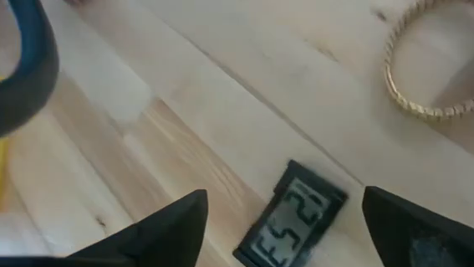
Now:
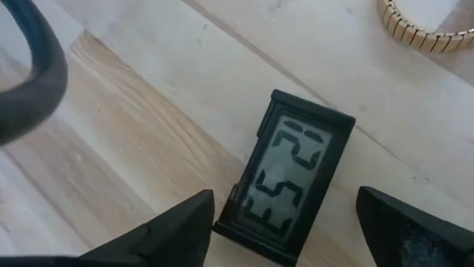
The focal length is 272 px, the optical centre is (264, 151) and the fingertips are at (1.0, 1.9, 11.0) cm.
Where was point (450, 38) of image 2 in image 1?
[439, 116]
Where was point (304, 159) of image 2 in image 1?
[306, 216]
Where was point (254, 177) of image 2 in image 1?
[267, 221]
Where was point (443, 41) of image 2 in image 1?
[434, 117]
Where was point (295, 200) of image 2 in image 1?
[293, 245]
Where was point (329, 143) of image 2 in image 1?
[327, 208]
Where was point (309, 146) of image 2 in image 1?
[311, 207]
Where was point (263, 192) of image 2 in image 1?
[272, 233]
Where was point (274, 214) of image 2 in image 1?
[277, 252]
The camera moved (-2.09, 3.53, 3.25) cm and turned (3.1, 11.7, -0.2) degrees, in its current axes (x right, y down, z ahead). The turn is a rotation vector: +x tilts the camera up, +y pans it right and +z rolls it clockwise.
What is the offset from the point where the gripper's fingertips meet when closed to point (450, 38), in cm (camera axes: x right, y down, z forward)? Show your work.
In image 1: (439, 116)
Lens distortion: small
With the camera's turn undone = (439, 116) rotated by (-3.1, -11.7, 0.2) degrees = (368, 134)
Shift in y = 134 − 38 = 96 px
Pixels from centre = 134 − 151 = -17 px
Depth = (focal length × move down − pixels from centre × move ahead) ÷ shift = (272 × 3.53 − (-17) × 3.25) ÷ 96 = (960.16 − (-55.25)) ÷ 96 = 1015.41 ÷ 96 = 10.6 cm
Right of the camera ≈ 7.4 cm
Down from the camera ≈ -4.5 cm
Offset = (right, down, depth) − fingertips = (7.4, -4.5, 10.6) − (1.0, 1.9, 11.0) = (6.4, -6.4, -0.4) cm
Would closing now pinch that exact spot? no
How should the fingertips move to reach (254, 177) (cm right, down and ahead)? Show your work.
In image 1: (267, 221)
Lens distortion: small
With the camera's turn undone = (267, 221) rotated by (-3.1, -11.7, 0.2) degrees = (210, 238)
Shift in y = 238 − 177 = 61 px
Pixels from centre = 238 − 151 = 87 px
Depth = (focal length × move down − pixels from centre × move ahead) ÷ shift = (272 × 3.53 − 87 × 3.25) ÷ 61 = (960.16 − 282.75) ÷ 61 = 677.41 ÷ 61 = 11.1 cm
Right of the camera = (x − centre x) × depth ÷ focal length = (254 − 264) × 11.1 ÷ 272 = -0.4 cm
Down from the camera = (y − centre y) × depth ÷ focal length = (177 − 151) × 11.1 ÷ 272 = 1.1 cm
Offset = (right, down, depth) − fingertips = (-0.4, 1.1, 11.1) − (1.0, 1.9, 11.0) = (-1.4, -0.8, 0.1) cm
Would closing now pinch that exact spot? yes
